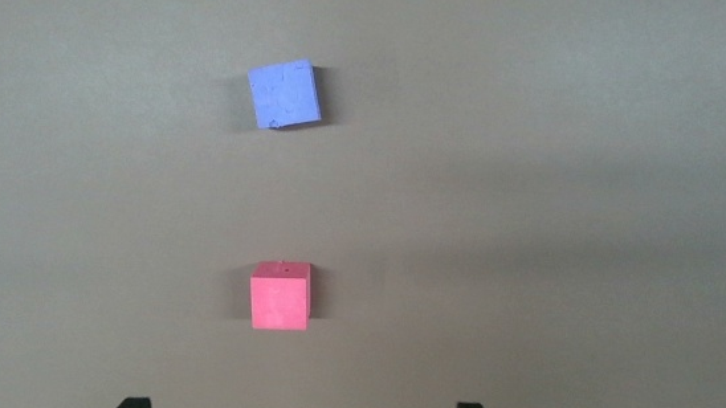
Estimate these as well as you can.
width across the purple block at 282,93: 6.4 cm
the red block at 280,296 range from camera: 55.4 cm
measured depth of the purple block at 282,93: 50.5 cm
d(the purple block at 282,93, the red block at 280,296): 21.1 cm
